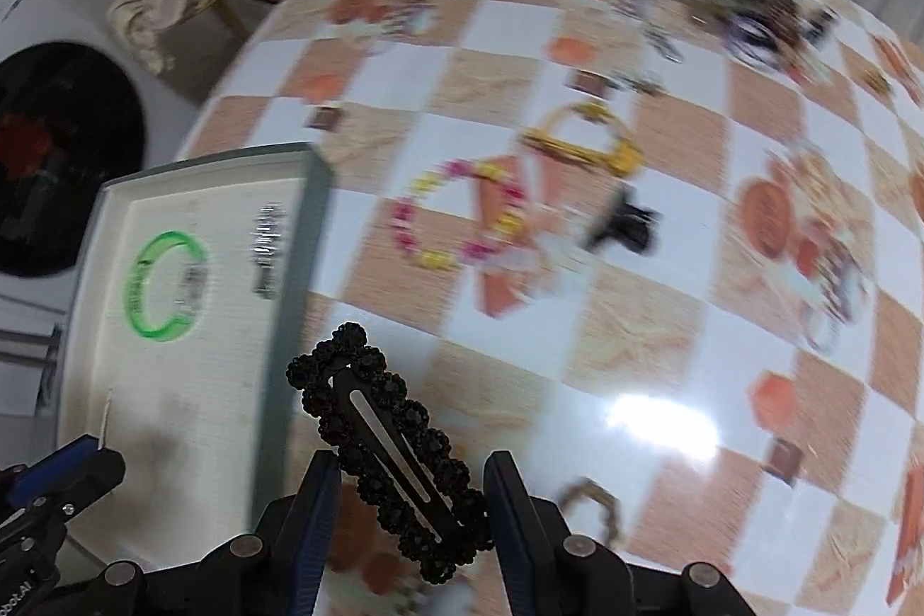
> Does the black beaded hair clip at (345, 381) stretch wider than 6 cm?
No
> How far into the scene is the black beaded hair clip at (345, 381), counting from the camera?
12.6 cm
